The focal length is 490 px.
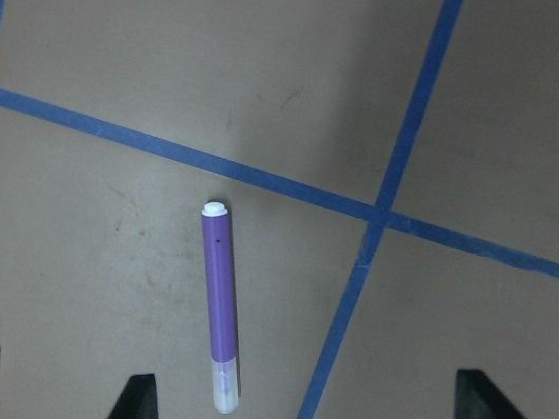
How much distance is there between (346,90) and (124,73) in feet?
0.412

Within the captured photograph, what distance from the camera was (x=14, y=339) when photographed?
310 millimetres

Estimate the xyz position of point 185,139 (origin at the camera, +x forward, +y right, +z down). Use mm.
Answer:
(282, -54, -41)

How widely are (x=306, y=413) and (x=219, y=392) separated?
6.1 centimetres

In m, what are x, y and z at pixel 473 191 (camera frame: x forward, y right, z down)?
(0.289, 0.113, -0.011)

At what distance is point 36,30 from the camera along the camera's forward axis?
268 millimetres

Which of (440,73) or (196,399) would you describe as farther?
(196,399)

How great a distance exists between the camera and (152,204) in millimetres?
290

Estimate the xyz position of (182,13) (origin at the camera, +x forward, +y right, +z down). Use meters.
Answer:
(0.266, -0.053, -0.108)

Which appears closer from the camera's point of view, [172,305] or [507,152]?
[507,152]

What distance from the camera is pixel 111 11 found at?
0.266 metres

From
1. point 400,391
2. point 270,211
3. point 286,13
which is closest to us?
point 286,13

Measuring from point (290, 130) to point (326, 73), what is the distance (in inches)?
1.47

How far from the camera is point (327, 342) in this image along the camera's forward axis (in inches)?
12.26

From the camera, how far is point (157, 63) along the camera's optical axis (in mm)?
272

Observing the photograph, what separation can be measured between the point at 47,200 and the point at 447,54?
0.246 metres

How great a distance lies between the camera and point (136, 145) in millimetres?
282

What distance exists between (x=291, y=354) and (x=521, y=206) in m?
0.166

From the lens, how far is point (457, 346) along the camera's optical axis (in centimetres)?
31.2

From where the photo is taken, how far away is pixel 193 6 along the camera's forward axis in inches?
10.45

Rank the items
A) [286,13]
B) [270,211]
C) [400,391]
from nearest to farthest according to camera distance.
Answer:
1. [286,13]
2. [270,211]
3. [400,391]

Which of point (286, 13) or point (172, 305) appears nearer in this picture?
point (286, 13)

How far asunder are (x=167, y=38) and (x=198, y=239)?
11.7cm
